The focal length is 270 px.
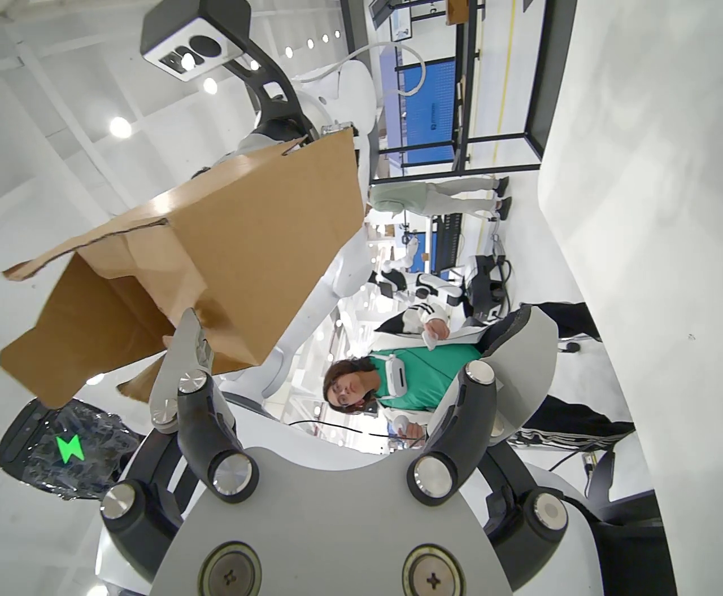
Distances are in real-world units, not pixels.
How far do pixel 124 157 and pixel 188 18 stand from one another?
3.654 m

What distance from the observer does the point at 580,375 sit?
4.551 feet

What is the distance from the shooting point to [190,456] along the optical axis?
6.6 cm

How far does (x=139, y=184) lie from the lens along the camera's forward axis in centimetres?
292.4

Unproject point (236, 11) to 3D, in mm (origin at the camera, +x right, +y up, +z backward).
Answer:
(-61, 158, -146)

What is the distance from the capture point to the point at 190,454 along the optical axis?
0.067 metres

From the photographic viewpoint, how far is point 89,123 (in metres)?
2.498

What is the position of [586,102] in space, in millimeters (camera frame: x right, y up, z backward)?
(260, 201, -269)

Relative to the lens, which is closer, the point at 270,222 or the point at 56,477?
the point at 270,222

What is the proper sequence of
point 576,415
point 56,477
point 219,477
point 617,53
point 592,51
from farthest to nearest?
point 576,415
point 56,477
point 592,51
point 617,53
point 219,477

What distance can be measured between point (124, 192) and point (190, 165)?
0.875 meters

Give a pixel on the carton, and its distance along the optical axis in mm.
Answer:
(225, 226), 116 mm

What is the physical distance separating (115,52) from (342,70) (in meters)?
3.984

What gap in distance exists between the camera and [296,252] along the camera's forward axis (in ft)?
0.528

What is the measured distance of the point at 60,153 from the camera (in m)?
2.321

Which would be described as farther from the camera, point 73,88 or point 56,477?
point 73,88

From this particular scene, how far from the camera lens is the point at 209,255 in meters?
0.111

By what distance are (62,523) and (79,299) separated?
11.178 feet
